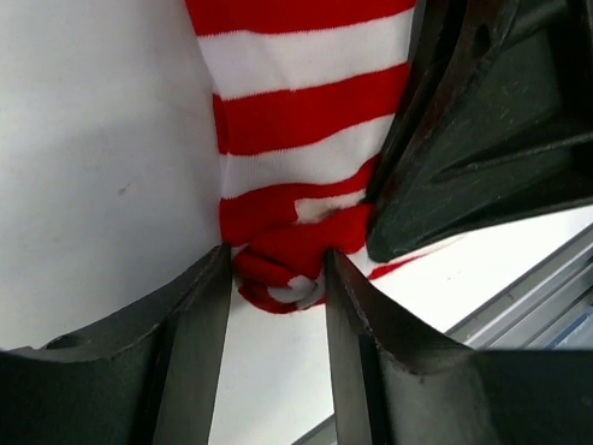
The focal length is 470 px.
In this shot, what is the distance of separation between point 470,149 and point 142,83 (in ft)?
0.318

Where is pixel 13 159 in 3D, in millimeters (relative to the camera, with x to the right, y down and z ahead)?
(-68, -15, 111)

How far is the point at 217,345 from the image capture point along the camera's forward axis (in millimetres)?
127

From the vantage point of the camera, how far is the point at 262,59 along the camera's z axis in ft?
0.427

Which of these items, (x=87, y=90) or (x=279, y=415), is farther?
(x=279, y=415)

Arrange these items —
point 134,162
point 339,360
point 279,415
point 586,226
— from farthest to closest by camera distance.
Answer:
1. point 586,226
2. point 279,415
3. point 134,162
4. point 339,360

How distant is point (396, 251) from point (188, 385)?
95mm

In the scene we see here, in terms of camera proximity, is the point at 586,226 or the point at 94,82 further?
the point at 586,226

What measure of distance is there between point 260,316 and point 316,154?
0.065m

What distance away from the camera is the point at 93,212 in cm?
12.7

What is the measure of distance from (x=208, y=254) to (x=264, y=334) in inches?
2.21

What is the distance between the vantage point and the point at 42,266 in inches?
4.89

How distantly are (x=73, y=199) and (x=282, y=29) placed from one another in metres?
0.073

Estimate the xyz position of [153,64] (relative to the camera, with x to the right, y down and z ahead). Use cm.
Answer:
(-3.8, -4.2, 12.1)

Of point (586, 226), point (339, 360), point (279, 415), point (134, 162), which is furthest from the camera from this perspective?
point (586, 226)

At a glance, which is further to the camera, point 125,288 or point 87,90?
point 125,288

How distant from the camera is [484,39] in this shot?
119 mm

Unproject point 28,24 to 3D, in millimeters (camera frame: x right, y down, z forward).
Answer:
(-60, -45, 103)

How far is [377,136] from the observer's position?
15.8cm

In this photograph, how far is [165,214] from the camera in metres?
0.139

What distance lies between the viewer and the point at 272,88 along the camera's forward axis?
134mm

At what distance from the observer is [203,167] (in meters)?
0.140

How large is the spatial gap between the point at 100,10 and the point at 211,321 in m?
0.080
